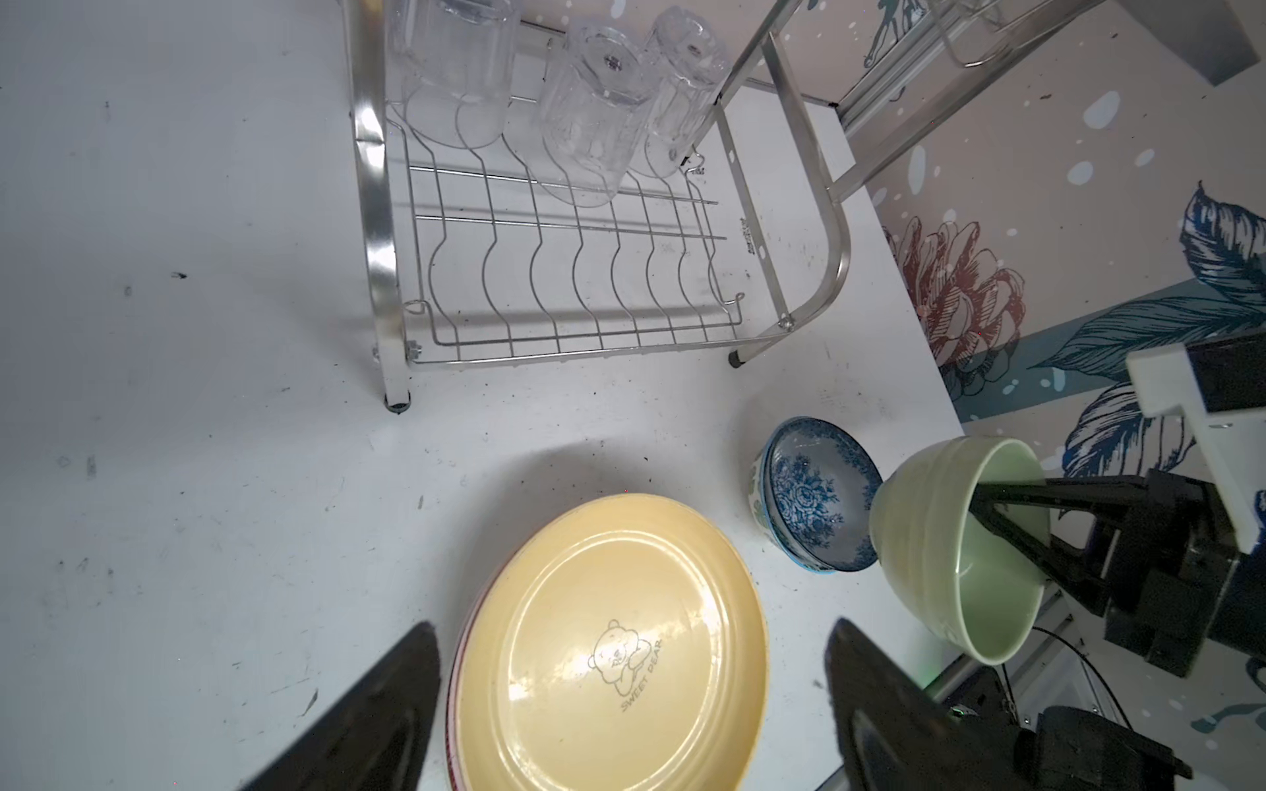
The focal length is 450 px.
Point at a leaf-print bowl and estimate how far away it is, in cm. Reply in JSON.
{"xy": [824, 479], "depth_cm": 41.7}
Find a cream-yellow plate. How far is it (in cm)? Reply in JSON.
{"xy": [613, 671], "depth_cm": 28.7}
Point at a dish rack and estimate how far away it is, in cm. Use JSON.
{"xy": [512, 278], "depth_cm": 36.9}
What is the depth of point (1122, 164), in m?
0.501
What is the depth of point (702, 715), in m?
0.302
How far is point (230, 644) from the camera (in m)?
0.235
